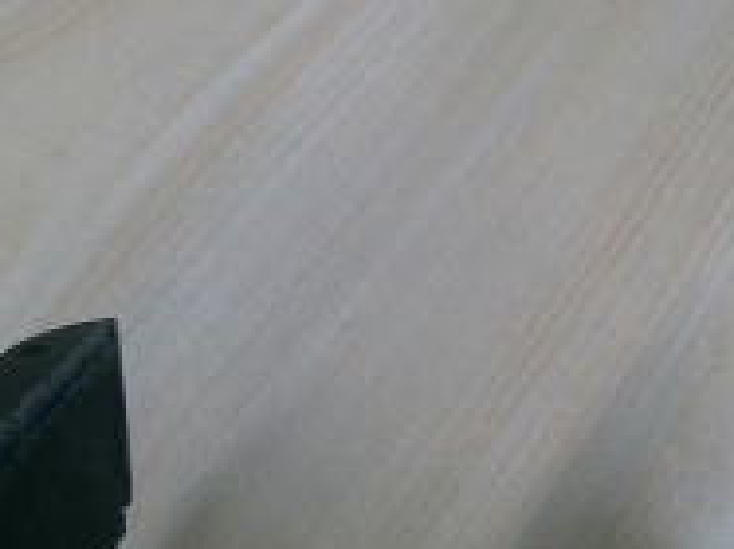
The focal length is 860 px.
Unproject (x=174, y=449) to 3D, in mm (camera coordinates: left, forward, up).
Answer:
(27, 121, -25)

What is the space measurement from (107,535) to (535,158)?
0.095m

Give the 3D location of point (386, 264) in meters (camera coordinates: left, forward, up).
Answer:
(-0.003, 0.136, 0.001)

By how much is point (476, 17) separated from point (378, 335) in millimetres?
68

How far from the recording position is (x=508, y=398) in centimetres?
12.7

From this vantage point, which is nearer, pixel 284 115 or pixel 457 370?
pixel 457 370

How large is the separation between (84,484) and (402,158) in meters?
0.082

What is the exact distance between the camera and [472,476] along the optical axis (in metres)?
0.121

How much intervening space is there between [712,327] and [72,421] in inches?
3.87

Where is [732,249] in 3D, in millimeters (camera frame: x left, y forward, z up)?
(-61, 141, 4)

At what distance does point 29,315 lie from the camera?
12.9 cm

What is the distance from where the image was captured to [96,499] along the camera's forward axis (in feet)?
0.277

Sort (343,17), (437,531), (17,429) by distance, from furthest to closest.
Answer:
(343,17) > (437,531) > (17,429)

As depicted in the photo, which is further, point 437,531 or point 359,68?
point 359,68

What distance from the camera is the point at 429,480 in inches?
4.73

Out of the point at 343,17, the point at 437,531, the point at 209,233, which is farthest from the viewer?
the point at 343,17

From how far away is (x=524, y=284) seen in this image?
13.6 centimetres

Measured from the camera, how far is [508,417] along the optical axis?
0.410 feet

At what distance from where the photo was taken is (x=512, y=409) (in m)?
0.126

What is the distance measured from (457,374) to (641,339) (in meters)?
0.030

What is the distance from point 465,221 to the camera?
0.462 feet

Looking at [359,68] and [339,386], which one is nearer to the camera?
[339,386]

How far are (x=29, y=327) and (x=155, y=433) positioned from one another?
2.6 centimetres
